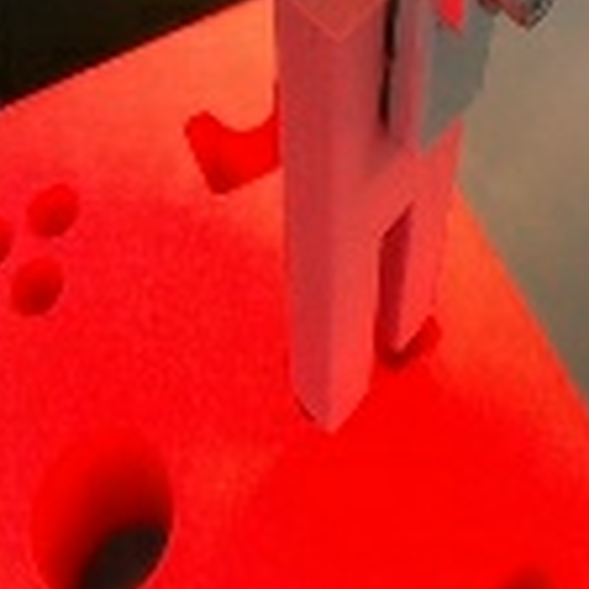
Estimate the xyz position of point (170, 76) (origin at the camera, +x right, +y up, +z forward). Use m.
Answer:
(-0.040, 0.053, 0.267)

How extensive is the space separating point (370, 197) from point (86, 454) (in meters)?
0.107

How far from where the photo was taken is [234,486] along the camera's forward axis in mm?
210

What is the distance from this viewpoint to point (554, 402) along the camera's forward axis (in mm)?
220

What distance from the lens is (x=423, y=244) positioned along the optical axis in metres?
0.183

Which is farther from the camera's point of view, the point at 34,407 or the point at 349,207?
the point at 34,407

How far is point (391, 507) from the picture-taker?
0.207 meters

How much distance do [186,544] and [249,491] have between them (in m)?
0.018

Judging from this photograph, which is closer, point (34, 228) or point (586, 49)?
point (34, 228)

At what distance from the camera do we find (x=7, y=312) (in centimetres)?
23.1

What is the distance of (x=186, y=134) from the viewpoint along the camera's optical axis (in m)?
0.259

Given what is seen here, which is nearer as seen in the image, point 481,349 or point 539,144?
point 481,349

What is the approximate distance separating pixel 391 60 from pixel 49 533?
140 millimetres

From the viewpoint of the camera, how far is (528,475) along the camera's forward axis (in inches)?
8.30

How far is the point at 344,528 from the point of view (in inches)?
8.07

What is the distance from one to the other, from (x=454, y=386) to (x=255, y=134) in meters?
0.088

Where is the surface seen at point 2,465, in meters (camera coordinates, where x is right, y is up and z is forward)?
(-0.073, -0.032, 0.212)

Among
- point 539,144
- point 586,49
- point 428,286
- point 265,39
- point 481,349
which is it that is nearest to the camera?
point 428,286

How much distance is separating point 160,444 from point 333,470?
0.146 ft

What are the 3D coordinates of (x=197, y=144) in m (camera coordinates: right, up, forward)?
(-0.031, 0.037, 0.267)

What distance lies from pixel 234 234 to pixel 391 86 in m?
0.118

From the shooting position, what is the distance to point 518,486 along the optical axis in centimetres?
21.0

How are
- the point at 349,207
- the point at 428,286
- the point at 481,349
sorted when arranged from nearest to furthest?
the point at 349,207 < the point at 428,286 < the point at 481,349
